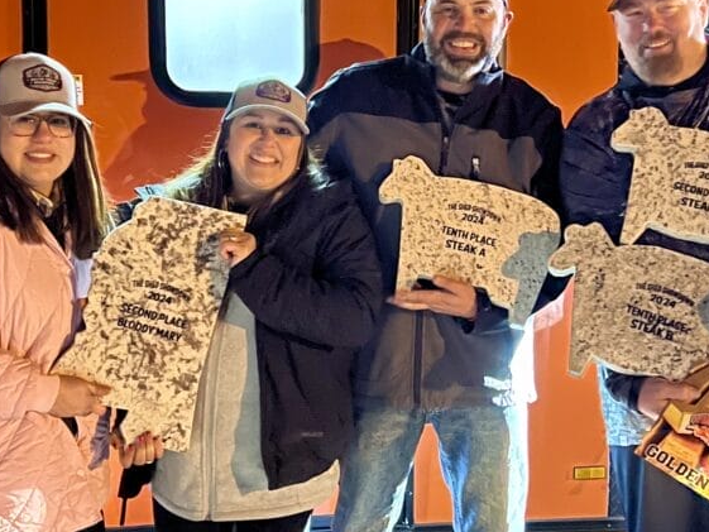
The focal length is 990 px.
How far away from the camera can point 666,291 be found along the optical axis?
2365 millimetres

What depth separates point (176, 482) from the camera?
2370mm

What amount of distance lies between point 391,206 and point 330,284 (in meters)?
0.42

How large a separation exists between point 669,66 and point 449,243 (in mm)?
710

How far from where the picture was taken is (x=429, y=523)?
12.2ft

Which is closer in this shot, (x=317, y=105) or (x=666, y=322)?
(x=666, y=322)

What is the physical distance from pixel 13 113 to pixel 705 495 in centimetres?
183

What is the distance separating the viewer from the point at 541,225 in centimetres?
262

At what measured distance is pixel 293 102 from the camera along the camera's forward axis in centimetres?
237

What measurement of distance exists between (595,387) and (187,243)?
6.43ft

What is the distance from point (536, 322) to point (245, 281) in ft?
3.78

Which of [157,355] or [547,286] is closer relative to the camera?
[157,355]

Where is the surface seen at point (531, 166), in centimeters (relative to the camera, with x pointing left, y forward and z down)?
(-48, 268, -27)

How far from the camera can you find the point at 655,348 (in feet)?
7.81

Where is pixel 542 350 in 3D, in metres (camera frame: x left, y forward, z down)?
(-0.70, 3.66, 0.31)

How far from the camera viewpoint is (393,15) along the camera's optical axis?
3464mm

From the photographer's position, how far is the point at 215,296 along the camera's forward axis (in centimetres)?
231

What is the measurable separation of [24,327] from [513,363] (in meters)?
1.30

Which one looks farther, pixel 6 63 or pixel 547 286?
pixel 547 286

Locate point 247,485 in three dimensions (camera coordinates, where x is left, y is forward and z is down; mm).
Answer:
(253, 2344, 518)

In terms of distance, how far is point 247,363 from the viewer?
7.78 ft
